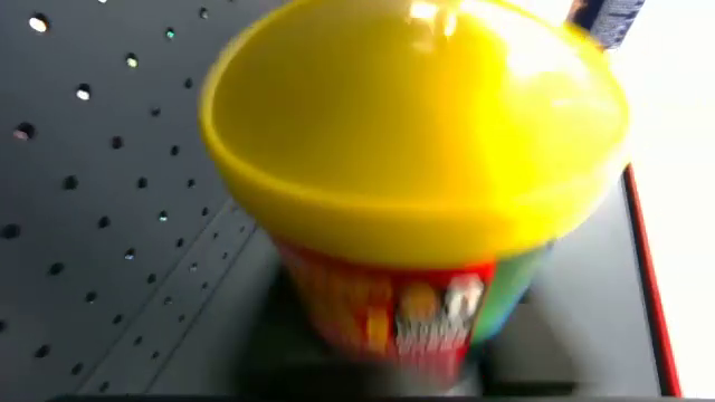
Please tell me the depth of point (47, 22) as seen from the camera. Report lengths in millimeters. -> 131 millimeters.
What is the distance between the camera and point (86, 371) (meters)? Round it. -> 0.18 meters.
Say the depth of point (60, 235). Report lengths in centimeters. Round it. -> 15 centimeters.
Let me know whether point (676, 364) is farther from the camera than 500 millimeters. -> No.
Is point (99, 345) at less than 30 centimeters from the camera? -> Yes.
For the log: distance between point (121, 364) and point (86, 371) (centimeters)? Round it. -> 2 centimeters.
